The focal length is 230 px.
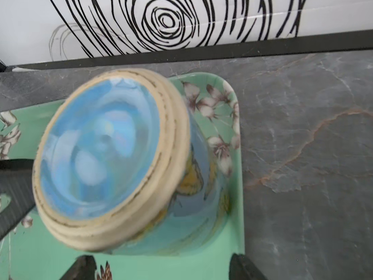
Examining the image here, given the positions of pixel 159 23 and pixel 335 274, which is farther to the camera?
pixel 159 23

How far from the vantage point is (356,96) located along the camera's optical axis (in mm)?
190

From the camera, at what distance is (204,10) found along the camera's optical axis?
0.257 meters

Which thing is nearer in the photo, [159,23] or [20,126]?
[159,23]

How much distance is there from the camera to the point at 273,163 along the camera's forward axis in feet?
0.622

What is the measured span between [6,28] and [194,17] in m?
0.350

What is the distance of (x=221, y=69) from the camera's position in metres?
0.243

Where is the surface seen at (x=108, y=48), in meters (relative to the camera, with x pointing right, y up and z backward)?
(-0.124, 0.134, -0.344)

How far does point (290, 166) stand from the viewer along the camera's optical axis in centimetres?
18.5

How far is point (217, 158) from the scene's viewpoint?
0.202 m

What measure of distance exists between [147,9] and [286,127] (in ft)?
0.676

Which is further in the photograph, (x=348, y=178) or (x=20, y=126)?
(x=20, y=126)

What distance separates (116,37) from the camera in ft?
1.061

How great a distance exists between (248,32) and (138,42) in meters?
0.148

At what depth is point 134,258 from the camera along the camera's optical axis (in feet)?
0.622

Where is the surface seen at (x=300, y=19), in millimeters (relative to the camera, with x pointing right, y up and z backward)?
(113, 114, -241)

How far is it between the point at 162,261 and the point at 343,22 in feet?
0.866
